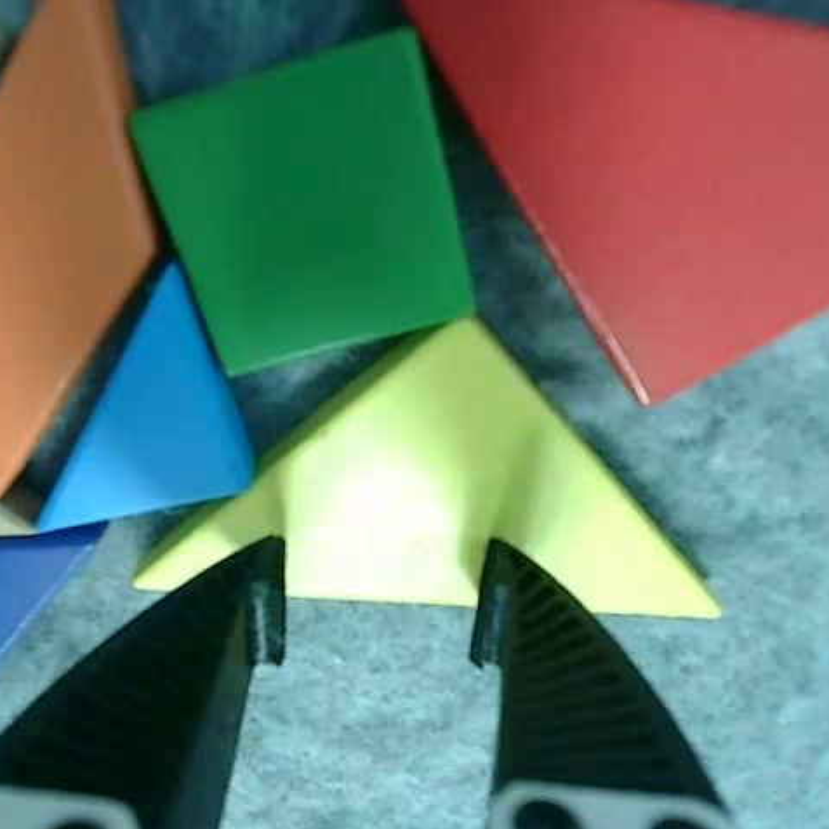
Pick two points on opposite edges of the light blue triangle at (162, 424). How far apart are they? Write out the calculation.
Physical size ≈ 2.6 cm
Endpoints: (103, 394), (255, 471)
Apparent size = √((255 - 103)² + (471 - 394)²) = 170 px
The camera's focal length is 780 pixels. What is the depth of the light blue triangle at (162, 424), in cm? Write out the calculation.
Depth = focal length × physical size / apparent size = 780 × 2.6 / 170 = 11.9 cm
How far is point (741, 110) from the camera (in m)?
0.087
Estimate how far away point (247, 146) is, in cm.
9.1
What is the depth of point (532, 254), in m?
0.118
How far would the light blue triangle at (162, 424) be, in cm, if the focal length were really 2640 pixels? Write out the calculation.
Depth = focal length × physical size / apparent size = 2640 × 2.6 / 170 = 40.4 cm
